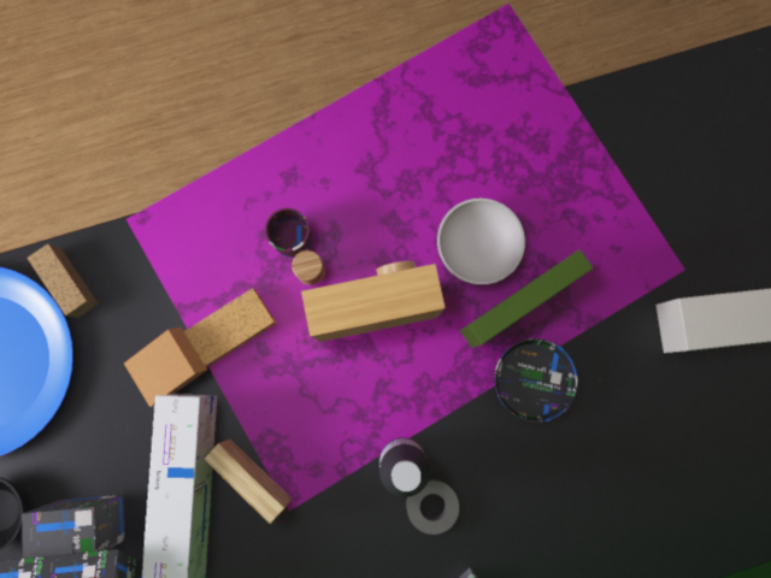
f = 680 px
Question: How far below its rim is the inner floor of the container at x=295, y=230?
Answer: 2.0 in

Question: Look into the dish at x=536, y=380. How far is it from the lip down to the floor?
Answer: 0.8 in

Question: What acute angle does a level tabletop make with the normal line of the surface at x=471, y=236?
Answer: 90°

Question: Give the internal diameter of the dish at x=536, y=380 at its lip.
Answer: 3.9 in

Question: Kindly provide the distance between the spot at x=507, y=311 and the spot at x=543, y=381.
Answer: 5.2 in

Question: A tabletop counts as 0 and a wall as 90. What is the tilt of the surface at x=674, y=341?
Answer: 90°

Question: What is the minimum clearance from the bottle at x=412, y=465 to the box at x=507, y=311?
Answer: 5.4 in

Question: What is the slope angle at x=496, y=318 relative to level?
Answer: 0°

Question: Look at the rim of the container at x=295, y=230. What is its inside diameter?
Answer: 1.9 in

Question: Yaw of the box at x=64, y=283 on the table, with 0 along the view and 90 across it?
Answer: 36°

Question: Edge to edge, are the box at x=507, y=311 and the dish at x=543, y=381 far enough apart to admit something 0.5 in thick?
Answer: yes

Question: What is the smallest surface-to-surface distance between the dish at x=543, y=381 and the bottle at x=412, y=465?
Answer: 4.4 in

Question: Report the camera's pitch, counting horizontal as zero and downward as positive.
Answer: 83°

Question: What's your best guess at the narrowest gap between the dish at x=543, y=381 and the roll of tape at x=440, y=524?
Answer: 4.6 in

